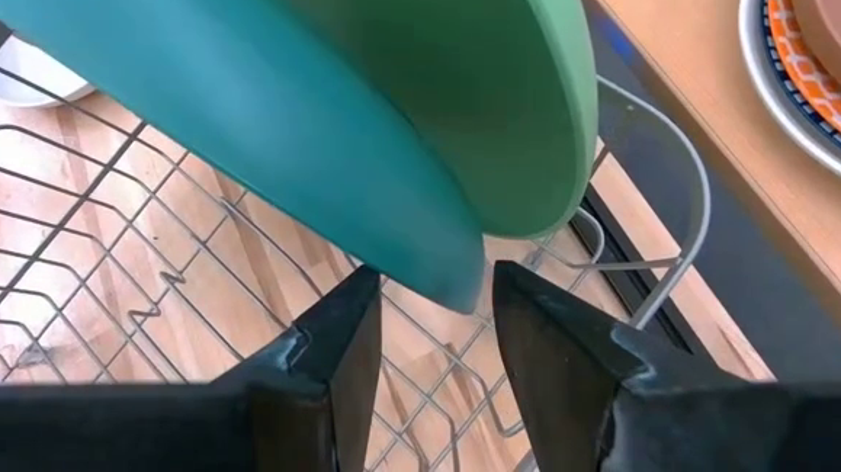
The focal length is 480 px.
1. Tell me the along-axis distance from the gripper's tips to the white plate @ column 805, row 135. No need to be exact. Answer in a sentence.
The fingertips would draw even with the white plate @ column 805, row 135 after a forward move of 155 mm.
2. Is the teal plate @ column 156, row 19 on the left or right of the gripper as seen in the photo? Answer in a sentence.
Compared with the jaws, the teal plate @ column 156, row 19 is off to the left.
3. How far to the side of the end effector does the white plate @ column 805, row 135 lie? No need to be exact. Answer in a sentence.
The left-right offset of the white plate @ column 805, row 135 with respect to the end effector is 212 mm right.
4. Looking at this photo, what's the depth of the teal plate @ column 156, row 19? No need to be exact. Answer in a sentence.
From the viewpoint of this photo, the teal plate @ column 156, row 19 is 76 mm away.
